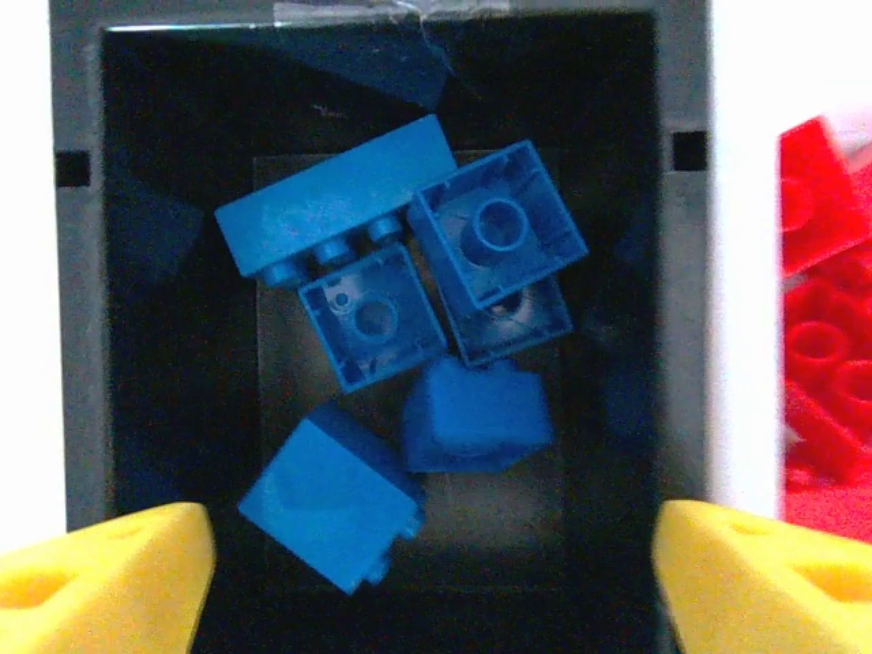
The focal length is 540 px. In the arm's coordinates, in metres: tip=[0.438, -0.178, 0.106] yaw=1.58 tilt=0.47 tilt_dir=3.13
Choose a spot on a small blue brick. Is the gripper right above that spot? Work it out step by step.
Small blue brick: pixel (470, 421)
Going straight down, the gripper lands at: (429, 459)
Error right in the image ≈ 0.010 m
Error up in the image ≈ 0.011 m
Image right, in the arm's axes = (cos(yaw), sin(yaw)) = (cos(1.58), sin(1.58)) = (-0.009, 1.000)
Image up, in the arm's axes = (-sin(yaw), cos(yaw)) = (-1.000, -0.009)
Move = error right · image right + error up · image up = 0.010 · (-0.009, 1.000) + 0.011 · (-1.000, -0.009) = (-0.011, 0.010) m
New position = tip + move = (0.438, -0.178) + (-0.011, 0.010) = (0.427, -0.168) m
Length of the move = √((-0.011)² + 0.010²) = 0.015 m
Lined up (within 0.02 m)? 0.015 < 0.02, so yes
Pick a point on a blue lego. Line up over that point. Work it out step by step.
Blue lego: pixel (334, 496)
Going straight down, the gripper lands at: (429, 459)
Error right in the image ≈ -0.026 m
Error up in the image ≈ -0.009 m
Image right, in the arm's axes = (cos(yaw), sin(yaw)) = (cos(1.58), sin(1.58)) = (-0.009, 1.000)
Image up, in the arm's axes = (-sin(yaw), cos(yaw)) = (-1.000, -0.009)
Move = error right · image right + error up · image up = -0.026 · (-0.009, 1.000) + (-0.009) · (-1.000, -0.009) = (0.009, -0.026) m
New position = tip + move = (0.438, -0.178) + (0.009, -0.026) = (0.447, -0.204) m
Length of the move = √(0.009² + (-0.026)²) = 0.028 m
Already lined up (within 0.02 m)? 0.028 ≥ 0.02, so no
